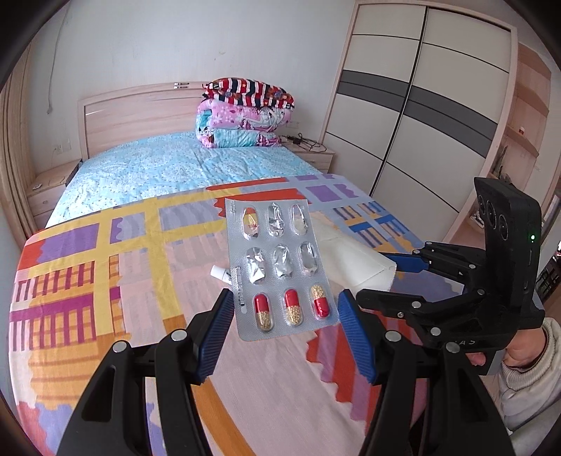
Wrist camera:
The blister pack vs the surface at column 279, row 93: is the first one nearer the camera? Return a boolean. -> true
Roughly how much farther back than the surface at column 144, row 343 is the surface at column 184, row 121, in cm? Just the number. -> 127.7
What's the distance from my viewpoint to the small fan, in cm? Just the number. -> not in frame
